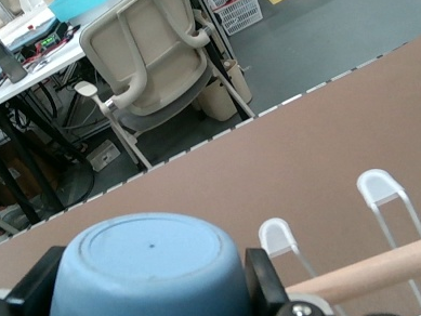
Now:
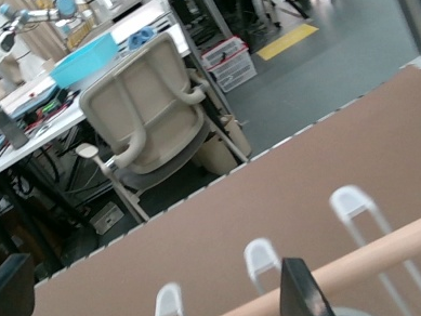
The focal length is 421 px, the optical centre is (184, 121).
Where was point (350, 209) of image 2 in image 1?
[379, 196]
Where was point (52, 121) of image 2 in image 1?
[51, 56]
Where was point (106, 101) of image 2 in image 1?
[108, 39]
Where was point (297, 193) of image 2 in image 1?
[305, 155]
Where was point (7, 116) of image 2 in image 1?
[4, 48]
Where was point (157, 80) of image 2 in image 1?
[161, 20]
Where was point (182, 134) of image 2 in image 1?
[184, 78]
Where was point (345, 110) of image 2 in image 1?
[362, 71]
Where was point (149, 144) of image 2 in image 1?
[150, 86]
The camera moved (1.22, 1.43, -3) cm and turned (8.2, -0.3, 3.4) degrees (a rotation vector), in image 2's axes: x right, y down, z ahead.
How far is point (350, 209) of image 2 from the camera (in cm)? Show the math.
In image 1: (379, 196)
Lens distortion: small
Corrected for the turn = (379, 196) rotated by (-8.2, 0.3, -3.4) degrees = (395, 248)
Parallax in x = 395 − 350 = 45 px
Pixels from centre = 395 − 184 = 211 px
Depth = (focal length × move right − pixels from centre × move ahead) / parallax = (421 × 1.22 − 211 × (-3)) / 45 = (513.62 − (-633)) / 45 = 1146.62 / 45 = 25.5 cm
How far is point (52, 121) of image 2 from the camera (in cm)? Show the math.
In image 1: (51, 56)
Lens distortion: small
Corrected for the turn = (51, 56) rotated by (-8.2, 0.3, -3.4) degrees = (53, 125)
Parallax in y = 125 − 121 = 4 px, too small to triangulate
Estimated depth ≈ 188.9 cm
